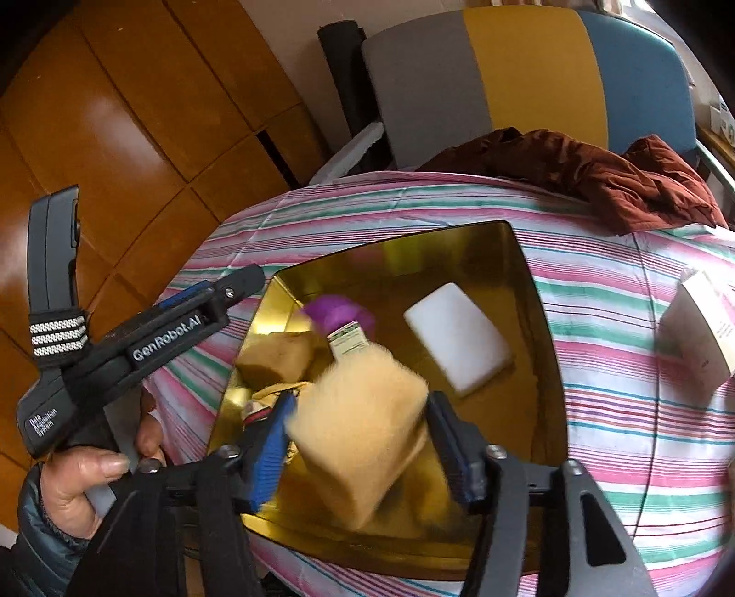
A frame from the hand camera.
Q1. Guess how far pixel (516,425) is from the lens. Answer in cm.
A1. approx. 17.7 cm

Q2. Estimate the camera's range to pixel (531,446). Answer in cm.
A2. approx. 16.3 cm

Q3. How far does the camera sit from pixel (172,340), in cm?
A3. approx. 9.8 cm

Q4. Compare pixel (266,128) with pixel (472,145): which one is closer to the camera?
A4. pixel (472,145)

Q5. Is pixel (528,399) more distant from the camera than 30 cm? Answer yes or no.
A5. no

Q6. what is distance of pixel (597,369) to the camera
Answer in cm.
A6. approx. 16.7 cm

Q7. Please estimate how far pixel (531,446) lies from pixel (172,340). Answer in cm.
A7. approx. 22.8 cm

